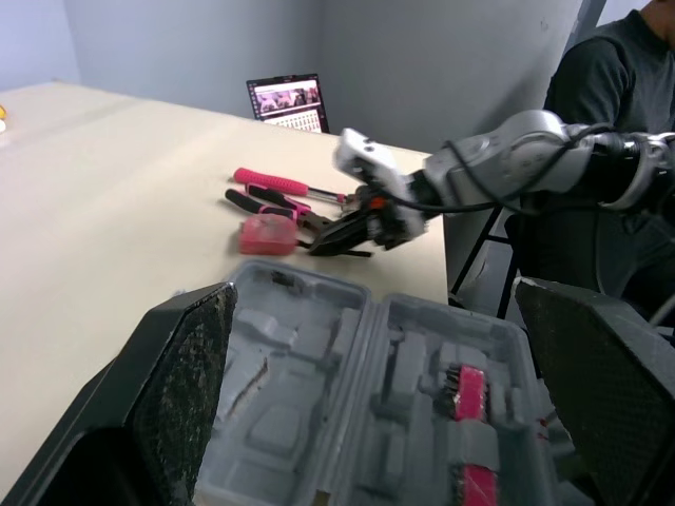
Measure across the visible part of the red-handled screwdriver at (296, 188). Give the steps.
True size ≈ 14.0 cm
Endpoints: (235, 174), (344, 199)
Size in the image = √((344 - 235)² + (199 - 174)²) = 112 px
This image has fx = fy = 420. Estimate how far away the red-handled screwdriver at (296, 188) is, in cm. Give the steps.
Depth = focal length · true size / size in the image = 420 · 14.0 / 112 = 52.5 cm
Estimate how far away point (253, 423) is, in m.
0.228
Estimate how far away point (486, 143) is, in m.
0.345
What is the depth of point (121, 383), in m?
0.060
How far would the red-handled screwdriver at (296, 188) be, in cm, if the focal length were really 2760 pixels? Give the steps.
Depth = focal length · true size / size in the image = 2760 · 14.0 / 112 = 345.0 cm
